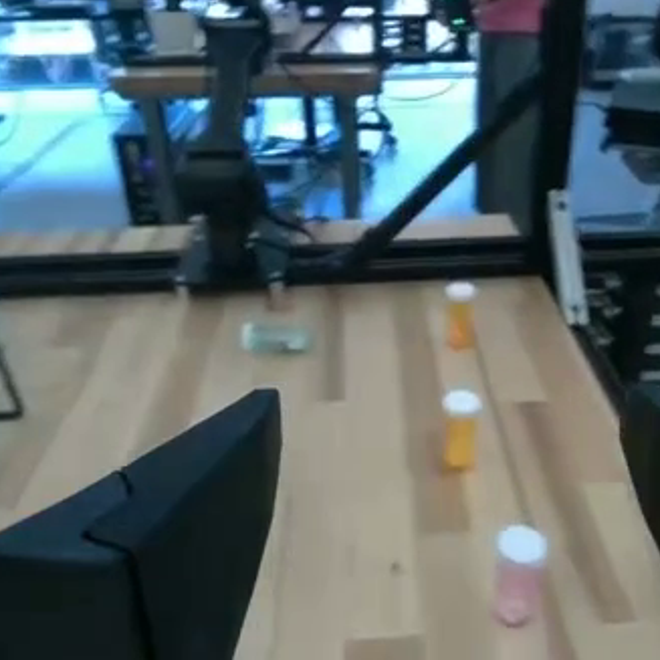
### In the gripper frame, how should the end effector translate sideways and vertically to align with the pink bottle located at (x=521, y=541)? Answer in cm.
The gripper should go 6.3 cm right and 20.1 cm down.

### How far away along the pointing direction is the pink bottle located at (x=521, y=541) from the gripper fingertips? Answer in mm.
208 mm in the pointing direction.

